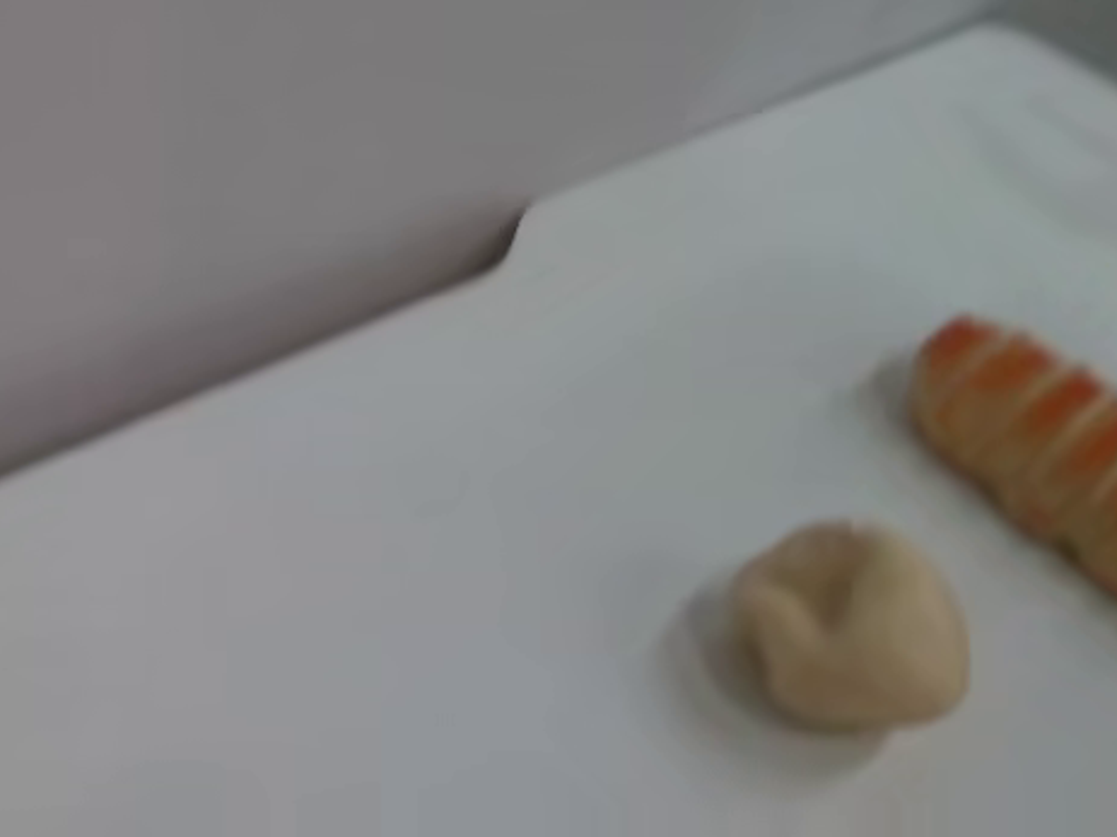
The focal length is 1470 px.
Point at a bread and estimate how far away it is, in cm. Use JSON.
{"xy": [1048, 449], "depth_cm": 45.7}
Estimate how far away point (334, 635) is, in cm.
38.8
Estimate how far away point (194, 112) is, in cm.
40.9
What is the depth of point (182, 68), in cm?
39.4
